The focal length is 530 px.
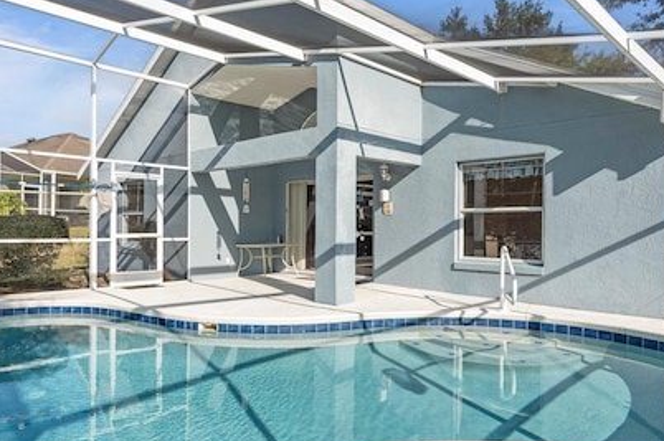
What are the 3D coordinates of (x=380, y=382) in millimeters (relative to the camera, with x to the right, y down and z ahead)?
(567, 1930, 6401)

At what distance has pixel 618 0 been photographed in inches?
199

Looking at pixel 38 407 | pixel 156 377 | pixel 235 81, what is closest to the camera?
pixel 38 407

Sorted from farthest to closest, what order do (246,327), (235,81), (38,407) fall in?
(235,81) > (246,327) > (38,407)

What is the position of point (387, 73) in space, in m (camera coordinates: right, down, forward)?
(1.06, -2.88, 10.30)

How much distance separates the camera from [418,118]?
1105 cm

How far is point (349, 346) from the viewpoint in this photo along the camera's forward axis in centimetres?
794

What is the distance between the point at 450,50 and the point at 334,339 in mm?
4597

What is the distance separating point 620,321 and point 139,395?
6.96 m

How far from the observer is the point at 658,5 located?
5.03 metres

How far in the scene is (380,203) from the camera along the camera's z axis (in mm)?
11506

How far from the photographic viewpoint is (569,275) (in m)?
9.35

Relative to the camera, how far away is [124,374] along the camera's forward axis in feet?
21.4

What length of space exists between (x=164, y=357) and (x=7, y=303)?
403 cm

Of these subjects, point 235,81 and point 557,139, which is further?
point 235,81

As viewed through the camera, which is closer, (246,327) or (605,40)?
(605,40)

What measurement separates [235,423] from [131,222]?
873 centimetres

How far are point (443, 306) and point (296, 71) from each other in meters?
5.53

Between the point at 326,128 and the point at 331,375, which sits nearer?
the point at 331,375

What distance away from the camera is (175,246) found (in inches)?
507

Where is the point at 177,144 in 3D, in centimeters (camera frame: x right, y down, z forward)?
(-385, -189, 1283)

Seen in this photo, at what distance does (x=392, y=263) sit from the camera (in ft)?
38.2

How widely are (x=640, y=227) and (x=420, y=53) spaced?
444 cm
